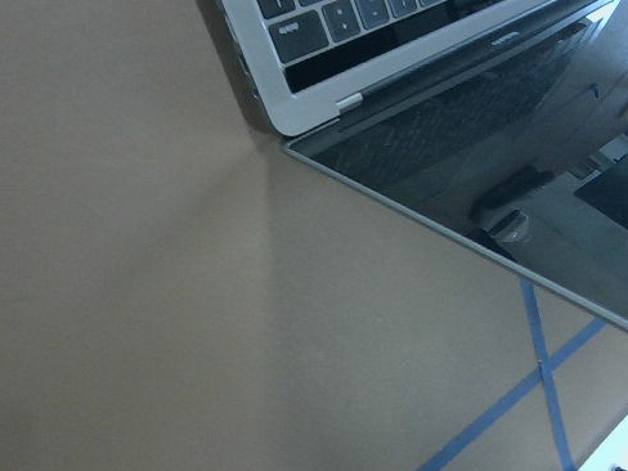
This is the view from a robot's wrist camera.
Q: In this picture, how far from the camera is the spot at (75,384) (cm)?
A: Approximately 20.4 centimetres.
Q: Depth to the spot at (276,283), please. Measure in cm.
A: The spot at (276,283) sits about 24.8 centimetres away.
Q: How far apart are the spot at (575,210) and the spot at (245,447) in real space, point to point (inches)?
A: Best guess: 6.1 inches.
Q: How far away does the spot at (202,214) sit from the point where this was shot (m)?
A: About 0.227 metres.
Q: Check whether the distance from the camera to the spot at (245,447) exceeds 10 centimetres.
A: Yes
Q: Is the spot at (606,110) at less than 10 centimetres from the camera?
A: No
